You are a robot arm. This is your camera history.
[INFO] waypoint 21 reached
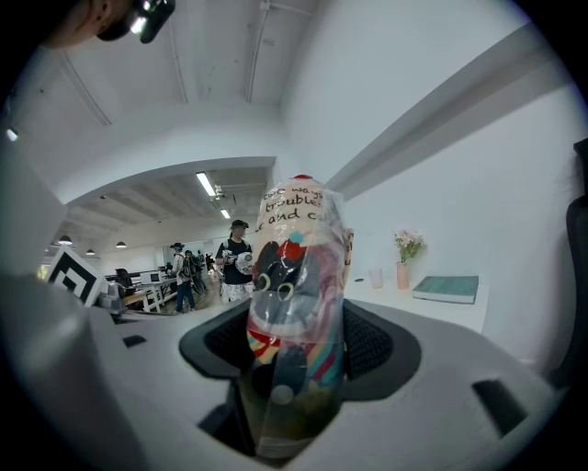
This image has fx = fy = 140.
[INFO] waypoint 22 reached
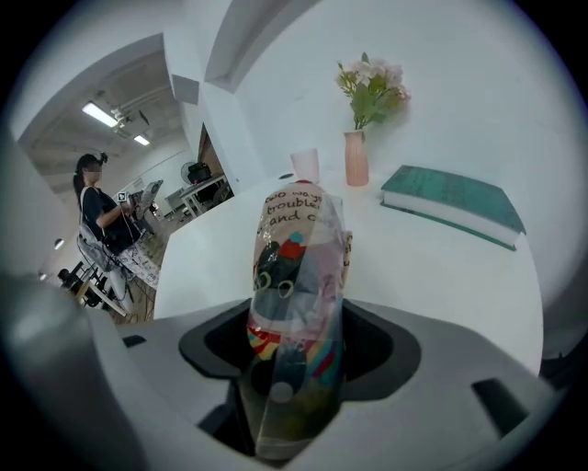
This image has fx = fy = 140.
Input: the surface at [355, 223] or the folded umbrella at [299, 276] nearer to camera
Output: The folded umbrella at [299, 276].
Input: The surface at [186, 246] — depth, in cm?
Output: About 31.4 cm.
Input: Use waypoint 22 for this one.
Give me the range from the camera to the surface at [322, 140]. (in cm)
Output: About 43.2 cm.
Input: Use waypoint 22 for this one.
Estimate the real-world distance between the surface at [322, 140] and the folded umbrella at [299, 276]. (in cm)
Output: About 51.3 cm.
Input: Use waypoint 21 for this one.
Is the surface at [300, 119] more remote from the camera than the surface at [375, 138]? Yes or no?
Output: Yes.
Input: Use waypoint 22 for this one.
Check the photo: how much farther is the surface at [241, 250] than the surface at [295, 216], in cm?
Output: About 15.0 cm.
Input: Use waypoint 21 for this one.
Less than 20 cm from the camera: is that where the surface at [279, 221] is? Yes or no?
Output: Yes.
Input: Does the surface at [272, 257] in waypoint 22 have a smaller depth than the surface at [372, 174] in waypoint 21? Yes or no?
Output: Yes.
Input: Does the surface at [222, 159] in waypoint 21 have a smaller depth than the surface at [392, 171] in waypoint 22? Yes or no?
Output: No.
